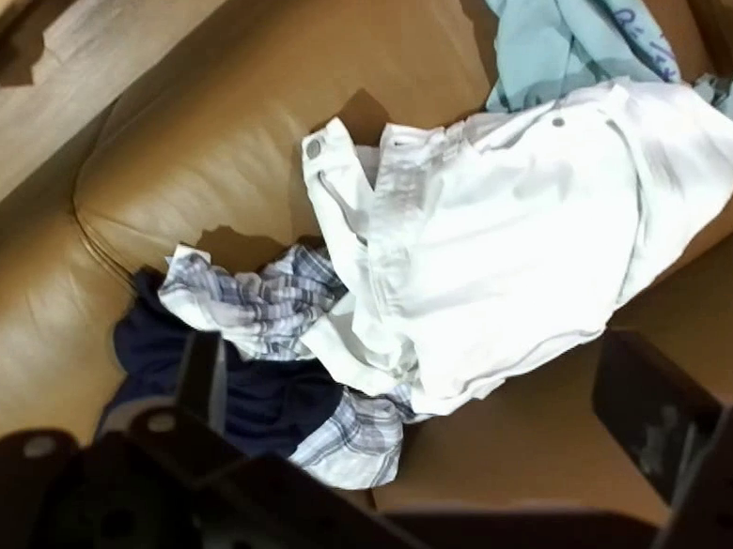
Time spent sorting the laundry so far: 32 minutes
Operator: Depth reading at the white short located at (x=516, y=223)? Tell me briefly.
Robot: The depth of the white short located at (x=516, y=223) is 59.9 cm.
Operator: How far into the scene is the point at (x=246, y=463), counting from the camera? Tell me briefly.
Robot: From the viewpoint of this photo, the point at (x=246, y=463) is 9.6 cm away.
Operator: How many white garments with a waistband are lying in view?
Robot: Just one
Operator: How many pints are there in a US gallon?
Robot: Eight pints
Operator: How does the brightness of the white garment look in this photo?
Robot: It is very bright, with much of its surface looking washed out.
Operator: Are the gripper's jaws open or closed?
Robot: Open
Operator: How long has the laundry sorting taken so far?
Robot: The sorting has taken 32 minutes so far.
